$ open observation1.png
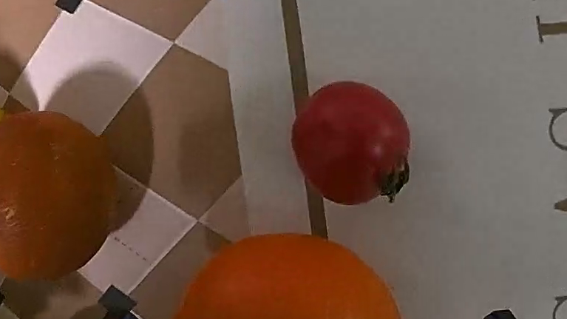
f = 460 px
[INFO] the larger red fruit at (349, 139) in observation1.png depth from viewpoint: 11 centimeters
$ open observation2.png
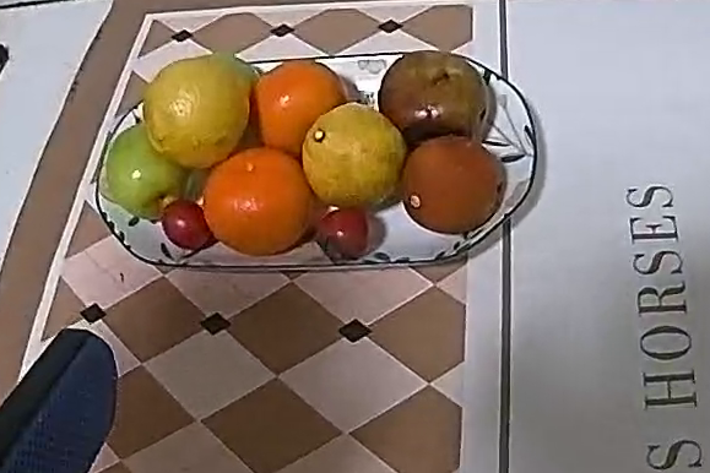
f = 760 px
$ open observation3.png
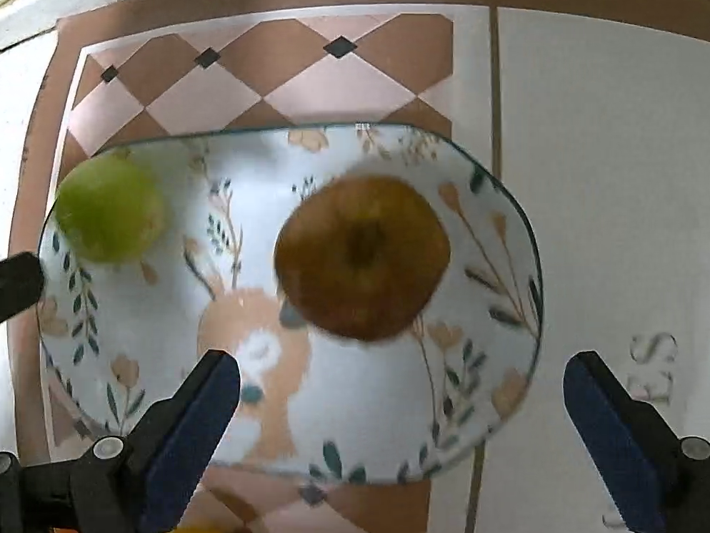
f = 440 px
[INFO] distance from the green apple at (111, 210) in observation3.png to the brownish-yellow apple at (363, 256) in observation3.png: 12 centimeters
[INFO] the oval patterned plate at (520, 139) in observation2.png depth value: 45 centimeters
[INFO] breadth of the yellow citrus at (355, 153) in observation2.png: 6 centimeters
